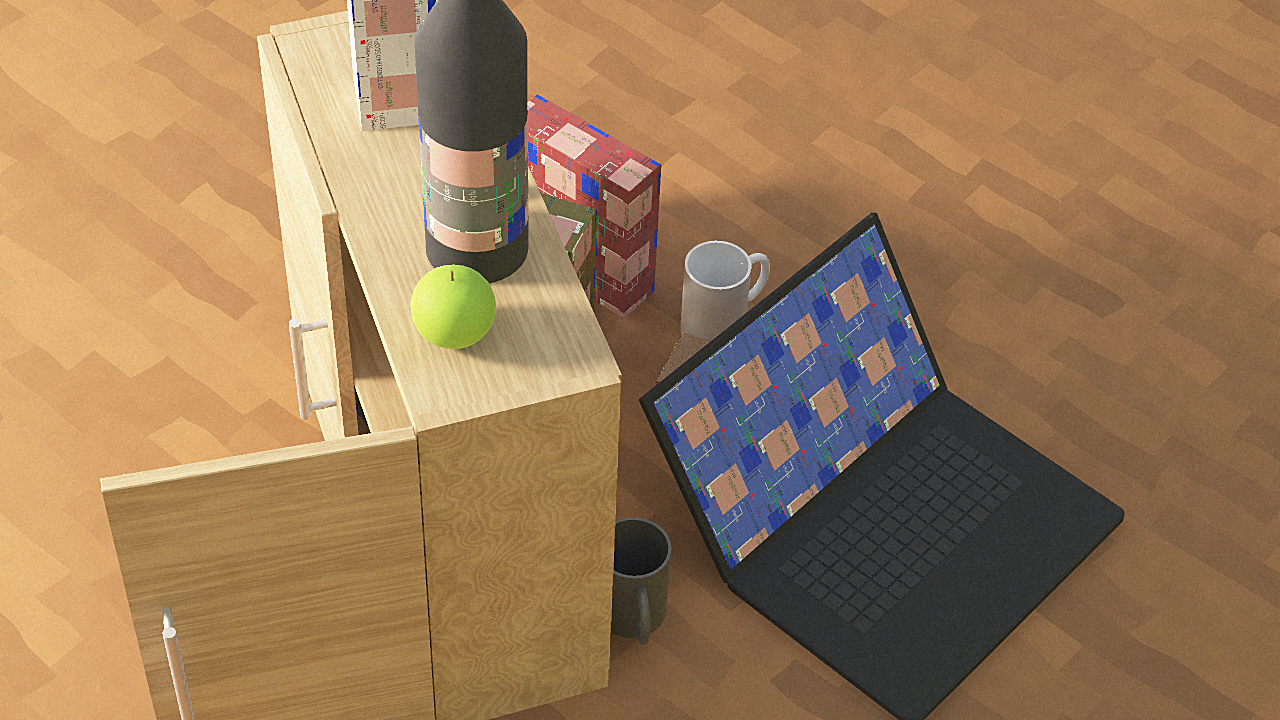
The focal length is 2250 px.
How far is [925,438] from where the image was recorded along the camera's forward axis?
2.38 m

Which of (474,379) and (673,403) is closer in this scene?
(474,379)

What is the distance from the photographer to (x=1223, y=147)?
2710 mm

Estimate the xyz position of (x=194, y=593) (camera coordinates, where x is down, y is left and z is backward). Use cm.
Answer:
(19.4, 37.0, -187.4)

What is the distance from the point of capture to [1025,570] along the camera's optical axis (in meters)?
2.27

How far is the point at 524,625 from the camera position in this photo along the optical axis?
2.05 m

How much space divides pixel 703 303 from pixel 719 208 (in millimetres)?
234

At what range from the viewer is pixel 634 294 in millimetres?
2485

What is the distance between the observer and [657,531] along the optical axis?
218.7cm

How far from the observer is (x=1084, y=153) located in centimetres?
269.5

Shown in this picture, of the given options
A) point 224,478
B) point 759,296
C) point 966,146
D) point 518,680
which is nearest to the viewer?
point 224,478

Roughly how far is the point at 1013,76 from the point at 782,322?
67.5 cm

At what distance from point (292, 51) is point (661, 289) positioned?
1.951ft

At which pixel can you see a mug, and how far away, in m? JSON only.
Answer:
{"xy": [642, 592], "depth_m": 2.148}

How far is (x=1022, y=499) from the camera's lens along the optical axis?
233.3 cm

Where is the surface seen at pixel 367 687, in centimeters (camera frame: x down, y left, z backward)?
(29.6, 24.7, -204.1)

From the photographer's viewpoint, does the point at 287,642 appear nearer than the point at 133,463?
Yes

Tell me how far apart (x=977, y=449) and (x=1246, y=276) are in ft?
1.42
